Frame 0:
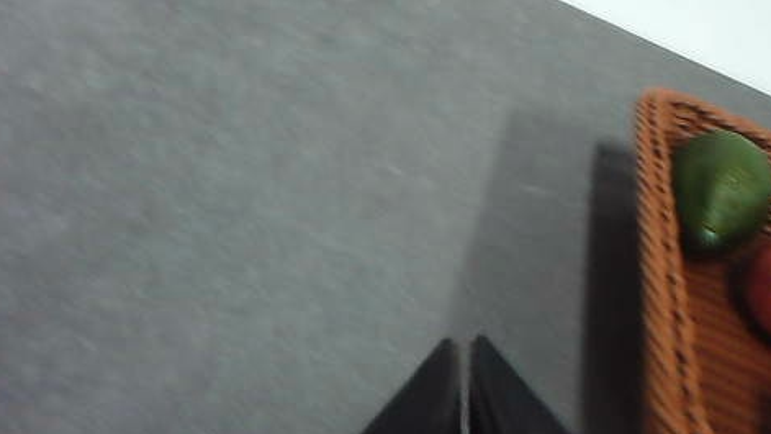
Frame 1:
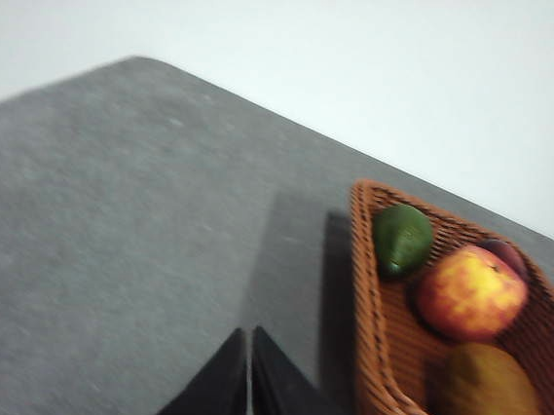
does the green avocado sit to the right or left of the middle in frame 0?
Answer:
right
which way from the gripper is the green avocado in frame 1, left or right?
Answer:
right
